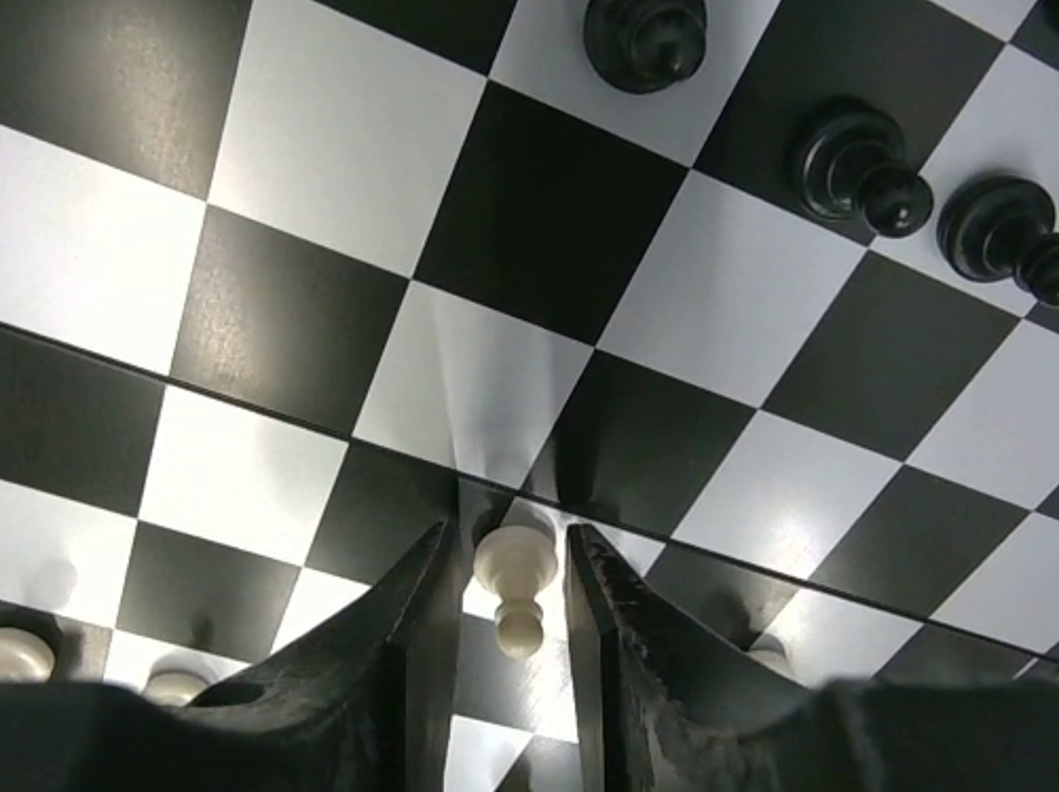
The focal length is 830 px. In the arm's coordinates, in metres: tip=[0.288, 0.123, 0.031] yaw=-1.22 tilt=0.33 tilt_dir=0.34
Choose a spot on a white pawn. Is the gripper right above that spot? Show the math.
White pawn: at (514, 564)
Spot straight below the gripper: (508, 543)
Gap right in the picture: about 0.001 m
Gap up in the picture: about -0.004 m
Picture right, in the arm's axes = (cos(yaw), sin(yaw)) = (cos(-1.22), sin(-1.22)) = (0.344, -0.939)
Picture up, in the arm's axes = (-sin(yaw), cos(yaw)) = (0.939, 0.344)
Move = gap right * picture right + gap up * picture up = 0.001 * (0.344, -0.939) + (-0.004) * (0.939, 0.344) = (-0.003, -0.002) m
New position = tip + move = (0.288, 0.123) + (-0.003, -0.002) = (0.285, 0.121) m
Distance to move = sqrt((-0.003)^2 + (-0.002)^2) = 0.004 m
Lined up (within 0.02 m)? 0.004 < 0.02, so yes
